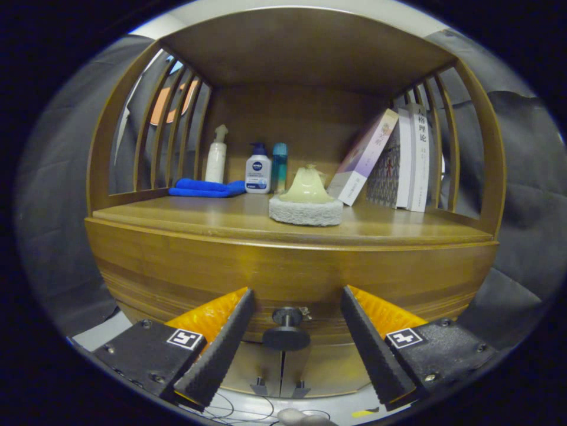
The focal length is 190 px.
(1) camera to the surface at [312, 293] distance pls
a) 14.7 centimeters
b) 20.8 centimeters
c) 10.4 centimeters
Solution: a) 14.7 centimeters
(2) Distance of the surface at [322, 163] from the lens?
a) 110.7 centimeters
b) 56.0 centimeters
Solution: b) 56.0 centimeters
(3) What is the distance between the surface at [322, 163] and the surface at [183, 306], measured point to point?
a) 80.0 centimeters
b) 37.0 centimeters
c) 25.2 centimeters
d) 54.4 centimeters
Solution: d) 54.4 centimeters
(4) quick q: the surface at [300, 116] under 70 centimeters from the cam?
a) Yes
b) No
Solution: a) Yes
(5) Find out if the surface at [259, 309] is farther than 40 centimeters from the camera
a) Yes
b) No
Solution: b) No
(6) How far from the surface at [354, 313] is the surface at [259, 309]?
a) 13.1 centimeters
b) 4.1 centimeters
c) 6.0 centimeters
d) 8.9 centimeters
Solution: d) 8.9 centimeters
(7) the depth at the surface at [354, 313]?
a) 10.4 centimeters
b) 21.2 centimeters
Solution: a) 10.4 centimeters
